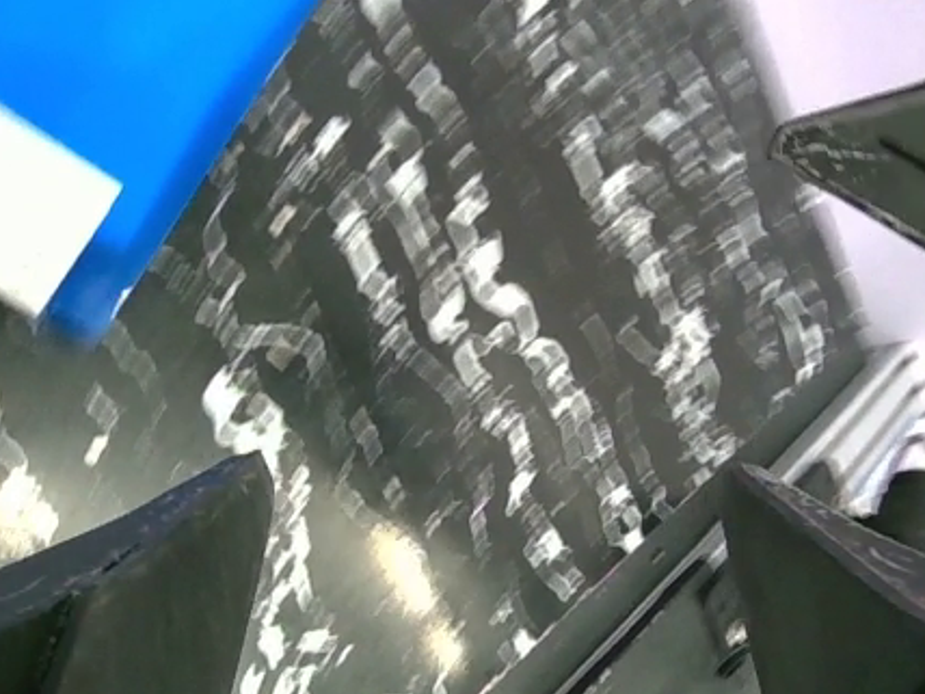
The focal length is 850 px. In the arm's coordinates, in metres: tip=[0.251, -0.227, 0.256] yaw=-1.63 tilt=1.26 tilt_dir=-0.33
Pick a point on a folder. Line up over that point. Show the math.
Folder: pixel (55, 1)
Going straight down, the gripper lands at: (106, 559)
Error right in the picture ~ -0.057 m
Error up in the picture ~ 0.225 m
Picture right, in the arm's axes = (cos(yaw), sin(yaw)) = (cos(-1.63), sin(-1.63)) = (-0.059, -0.998)
Picture up, in the arm's axes = (-sin(yaw), cos(yaw)) = (0.998, -0.059)
Move = error right * picture right + error up * picture up = -0.057 * (-0.059, -0.998) + 0.225 * (0.998, -0.059) = (0.228, 0.044) m
New position = tip + move = (0.251, -0.227) + (0.228, 0.044) = (0.479, -0.183) m
Distance to move = sqrt(0.228**2 + 0.044**2) = 0.232 m
Lined up already (within 0.02 m)? 0.232 >= 0.02, so no
